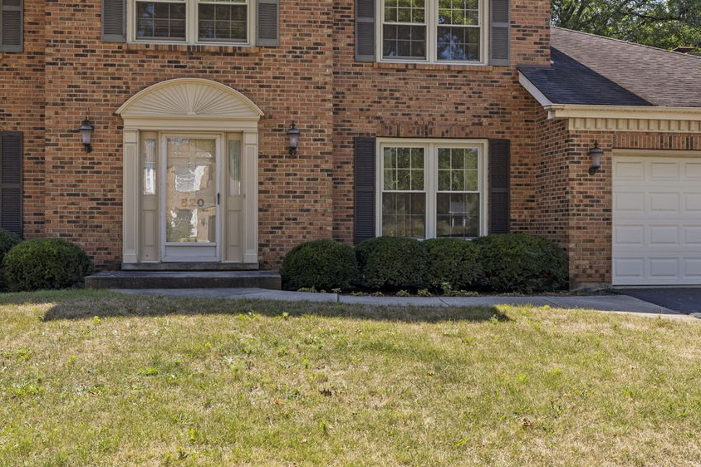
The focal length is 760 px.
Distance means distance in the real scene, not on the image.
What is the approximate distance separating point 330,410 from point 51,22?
8859mm

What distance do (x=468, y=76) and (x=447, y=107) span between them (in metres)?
0.66

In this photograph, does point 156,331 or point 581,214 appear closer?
point 156,331

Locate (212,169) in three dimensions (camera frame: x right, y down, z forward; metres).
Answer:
(-2.22, -1.02, 12.21)

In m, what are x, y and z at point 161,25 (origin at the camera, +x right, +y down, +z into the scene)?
(-3.03, -3.34, 12.11)

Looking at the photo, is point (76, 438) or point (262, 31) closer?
point (76, 438)

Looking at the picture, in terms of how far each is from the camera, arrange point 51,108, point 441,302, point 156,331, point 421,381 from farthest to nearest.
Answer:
point 51,108, point 441,302, point 156,331, point 421,381

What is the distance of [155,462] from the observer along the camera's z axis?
470 centimetres

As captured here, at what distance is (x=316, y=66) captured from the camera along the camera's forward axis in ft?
40.3

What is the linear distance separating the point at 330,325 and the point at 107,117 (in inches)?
234

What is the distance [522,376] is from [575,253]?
5886 millimetres

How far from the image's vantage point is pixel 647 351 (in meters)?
7.35

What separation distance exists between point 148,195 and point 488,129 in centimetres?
581

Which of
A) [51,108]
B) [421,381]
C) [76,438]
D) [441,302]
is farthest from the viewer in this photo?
[51,108]

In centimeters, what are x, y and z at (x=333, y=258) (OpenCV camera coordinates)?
(-25, 35, 1111)

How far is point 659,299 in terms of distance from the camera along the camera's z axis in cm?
1084

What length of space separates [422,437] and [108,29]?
9.18 m

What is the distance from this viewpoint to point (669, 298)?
10.9 meters

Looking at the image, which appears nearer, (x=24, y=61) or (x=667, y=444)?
(x=667, y=444)

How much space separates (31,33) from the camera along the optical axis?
40.8ft

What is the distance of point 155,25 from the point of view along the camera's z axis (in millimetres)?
12092

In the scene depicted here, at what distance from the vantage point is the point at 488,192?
43.1 feet

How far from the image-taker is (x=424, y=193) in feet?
43.0
